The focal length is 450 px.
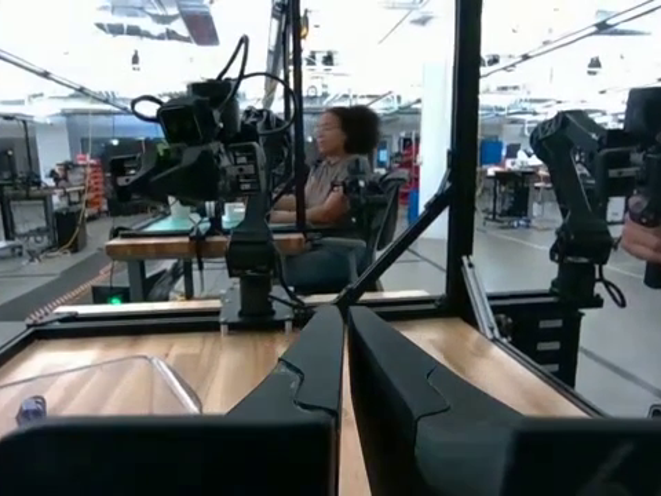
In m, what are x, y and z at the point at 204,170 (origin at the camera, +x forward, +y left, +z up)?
(0.527, 0.151, 0.093)

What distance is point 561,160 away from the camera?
0.880 meters

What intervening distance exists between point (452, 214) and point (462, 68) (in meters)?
0.246

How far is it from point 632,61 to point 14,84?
6902 millimetres

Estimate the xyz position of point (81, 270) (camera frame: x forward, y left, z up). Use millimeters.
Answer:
(4632, 2655, -243)

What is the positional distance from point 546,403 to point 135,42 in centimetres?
558.7

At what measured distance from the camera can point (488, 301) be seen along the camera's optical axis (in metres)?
0.773

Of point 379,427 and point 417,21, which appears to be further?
point 417,21

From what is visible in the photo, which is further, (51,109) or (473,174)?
(51,109)

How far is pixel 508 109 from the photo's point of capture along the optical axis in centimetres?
532.4

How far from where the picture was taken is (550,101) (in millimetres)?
5243

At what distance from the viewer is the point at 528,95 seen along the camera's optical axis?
17.215ft

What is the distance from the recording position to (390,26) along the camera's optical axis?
515.3 cm

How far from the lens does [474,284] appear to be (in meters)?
0.787

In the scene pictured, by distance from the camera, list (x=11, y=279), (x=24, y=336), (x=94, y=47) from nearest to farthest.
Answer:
(x=24, y=336) → (x=11, y=279) → (x=94, y=47)

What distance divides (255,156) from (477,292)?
46.1 cm

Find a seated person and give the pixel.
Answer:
(339,153)

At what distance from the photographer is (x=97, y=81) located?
4942 millimetres
